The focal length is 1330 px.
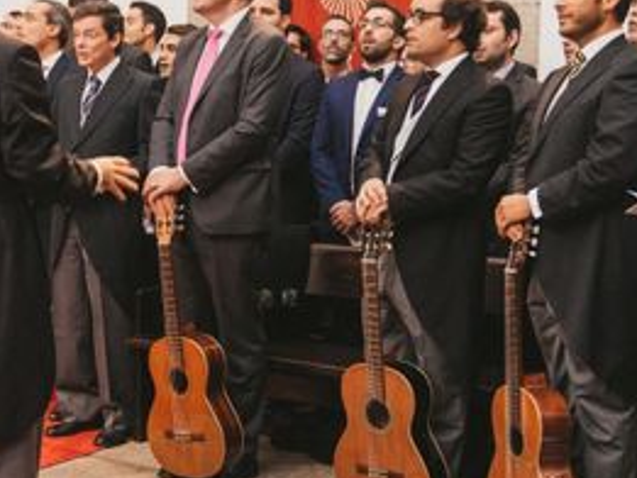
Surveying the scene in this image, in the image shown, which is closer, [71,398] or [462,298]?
[462,298]

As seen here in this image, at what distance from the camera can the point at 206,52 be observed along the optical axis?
465 cm

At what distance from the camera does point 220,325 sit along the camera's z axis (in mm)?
4614

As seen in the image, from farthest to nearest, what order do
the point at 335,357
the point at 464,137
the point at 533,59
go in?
the point at 533,59, the point at 335,357, the point at 464,137

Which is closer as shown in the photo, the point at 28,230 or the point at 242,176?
the point at 28,230

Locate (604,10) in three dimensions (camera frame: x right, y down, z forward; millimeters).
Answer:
(825, -661, 3858)

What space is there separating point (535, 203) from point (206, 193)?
4.10 ft

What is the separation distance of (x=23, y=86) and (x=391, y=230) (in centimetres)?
141

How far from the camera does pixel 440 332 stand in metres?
4.14

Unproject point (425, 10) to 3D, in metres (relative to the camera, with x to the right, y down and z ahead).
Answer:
(0.33, -0.71, 4.13)

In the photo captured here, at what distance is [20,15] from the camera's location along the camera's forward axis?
19.6 ft

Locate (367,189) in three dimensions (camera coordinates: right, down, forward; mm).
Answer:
(149, -154, 4087)

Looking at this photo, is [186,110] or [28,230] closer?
[28,230]

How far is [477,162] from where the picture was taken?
4.12m

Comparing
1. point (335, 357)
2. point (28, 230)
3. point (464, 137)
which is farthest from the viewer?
point (335, 357)

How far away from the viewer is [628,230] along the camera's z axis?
385 cm

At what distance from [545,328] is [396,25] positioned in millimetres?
2317

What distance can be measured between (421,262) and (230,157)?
0.78 meters

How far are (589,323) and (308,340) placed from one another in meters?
1.76

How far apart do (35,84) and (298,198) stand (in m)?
2.51

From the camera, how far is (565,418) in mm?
3722

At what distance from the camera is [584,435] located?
12.6 feet

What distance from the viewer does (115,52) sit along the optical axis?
535 cm
